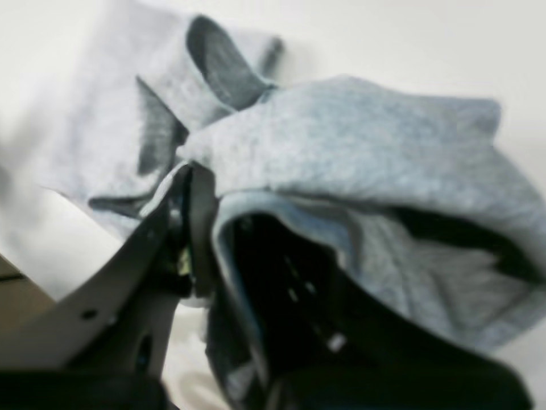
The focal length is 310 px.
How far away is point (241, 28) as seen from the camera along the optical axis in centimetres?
20.4

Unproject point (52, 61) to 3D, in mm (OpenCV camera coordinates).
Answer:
(-187, -122, 243)

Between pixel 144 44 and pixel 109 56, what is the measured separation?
0.109 feet

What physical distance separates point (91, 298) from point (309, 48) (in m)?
0.187

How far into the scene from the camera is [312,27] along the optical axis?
0.633 feet

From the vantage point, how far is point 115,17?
0.744ft

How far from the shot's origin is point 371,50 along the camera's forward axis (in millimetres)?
187

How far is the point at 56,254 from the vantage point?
0.871 ft

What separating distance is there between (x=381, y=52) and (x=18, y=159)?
12.29 inches

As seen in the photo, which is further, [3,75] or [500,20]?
[3,75]

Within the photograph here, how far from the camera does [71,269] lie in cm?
26.2

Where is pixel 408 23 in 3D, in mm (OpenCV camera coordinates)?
(75, -101, 182)

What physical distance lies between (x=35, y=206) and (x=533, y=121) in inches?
14.50

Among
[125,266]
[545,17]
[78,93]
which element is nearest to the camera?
[125,266]

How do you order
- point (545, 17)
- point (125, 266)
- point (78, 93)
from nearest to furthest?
point (125, 266) → point (545, 17) → point (78, 93)

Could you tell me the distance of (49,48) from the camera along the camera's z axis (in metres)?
0.243

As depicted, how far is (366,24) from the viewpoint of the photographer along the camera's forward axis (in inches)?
7.33

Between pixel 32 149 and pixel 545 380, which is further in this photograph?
pixel 32 149

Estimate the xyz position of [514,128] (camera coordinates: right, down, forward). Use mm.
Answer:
(125, -40, 176)

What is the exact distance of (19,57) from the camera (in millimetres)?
252

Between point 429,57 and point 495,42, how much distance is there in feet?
0.101

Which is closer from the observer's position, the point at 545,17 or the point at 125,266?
the point at 125,266

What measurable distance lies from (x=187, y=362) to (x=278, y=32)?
0.809ft
